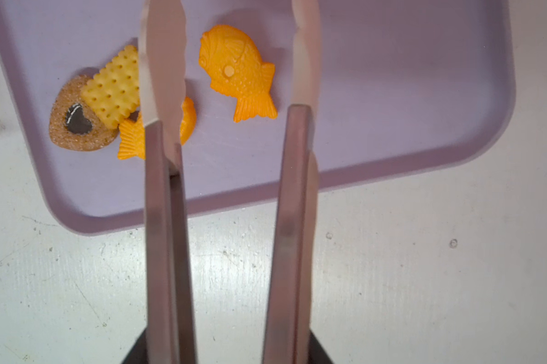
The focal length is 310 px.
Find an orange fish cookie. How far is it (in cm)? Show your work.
Position in the image: (241, 76)
Opposite edges: (210, 30), (271, 118)
Apparent span = √((271 - 210)² + (118 - 30)²) = 107 px
Actual span ≈ 6.6 cm
Depth = focal length × actual span / apparent span = 310 × 6.6 / 107 = 19.1 cm
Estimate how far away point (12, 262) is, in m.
0.269
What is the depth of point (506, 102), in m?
0.183
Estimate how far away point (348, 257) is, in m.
0.219
